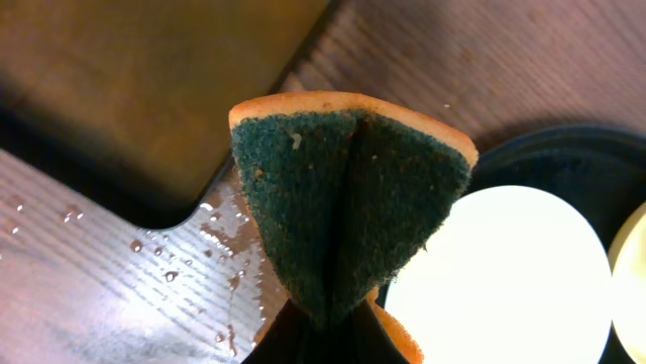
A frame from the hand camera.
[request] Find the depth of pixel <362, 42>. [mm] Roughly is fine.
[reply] around 236 mm
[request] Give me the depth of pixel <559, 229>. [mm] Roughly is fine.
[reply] around 256 mm
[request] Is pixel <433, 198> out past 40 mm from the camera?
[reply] yes
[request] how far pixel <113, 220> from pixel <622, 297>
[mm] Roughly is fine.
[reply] around 395 mm
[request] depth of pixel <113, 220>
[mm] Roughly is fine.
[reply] around 213 mm
